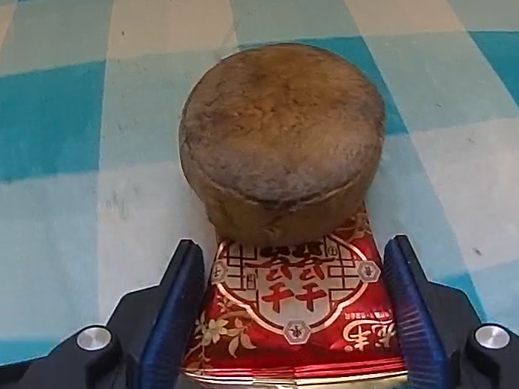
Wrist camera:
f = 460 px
Input: In terms of width, is the round brown block @ (283, 139) larger than 0.03 metres? Yes or no?
Output: Yes.
Input: In the image, should the red wrapper move up or down to reach the round brown block @ (283, 139)?
Output: Up.
